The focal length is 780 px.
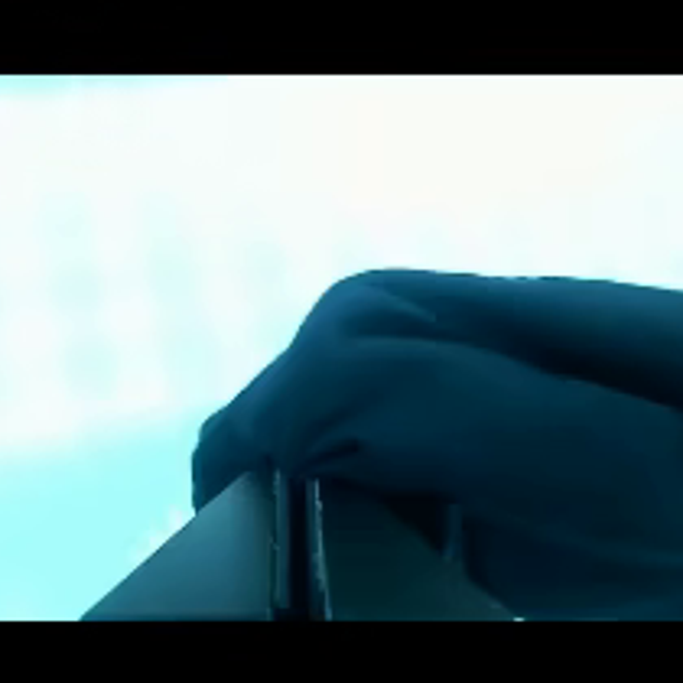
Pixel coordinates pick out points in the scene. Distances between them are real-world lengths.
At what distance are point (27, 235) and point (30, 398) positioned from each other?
0.465 ft

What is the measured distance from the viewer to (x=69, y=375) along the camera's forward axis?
58.8 cm

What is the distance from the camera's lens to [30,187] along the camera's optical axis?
64.8 centimetres

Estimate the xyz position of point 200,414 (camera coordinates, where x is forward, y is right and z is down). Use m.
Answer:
(0.593, -0.108, 0.056)

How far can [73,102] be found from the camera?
2.274ft

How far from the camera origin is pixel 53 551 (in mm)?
525

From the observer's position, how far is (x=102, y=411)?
0.580m

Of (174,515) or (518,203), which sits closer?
(174,515)

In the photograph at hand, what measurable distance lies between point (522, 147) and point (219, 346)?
363 millimetres

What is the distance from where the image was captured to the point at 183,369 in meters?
0.608

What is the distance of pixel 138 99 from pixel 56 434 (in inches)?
12.65

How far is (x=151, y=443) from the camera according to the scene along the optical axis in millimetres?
575

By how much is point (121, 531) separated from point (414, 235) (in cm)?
35.5

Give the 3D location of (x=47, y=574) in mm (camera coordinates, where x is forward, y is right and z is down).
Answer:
(517, -199, 158)

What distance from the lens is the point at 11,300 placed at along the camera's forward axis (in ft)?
1.973

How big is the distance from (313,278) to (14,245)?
0.245 metres

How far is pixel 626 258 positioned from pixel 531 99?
0.190 meters

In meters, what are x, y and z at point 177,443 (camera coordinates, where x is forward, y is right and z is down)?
(0.579, -0.123, 0.077)

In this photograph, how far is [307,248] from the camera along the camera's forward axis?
2.214ft
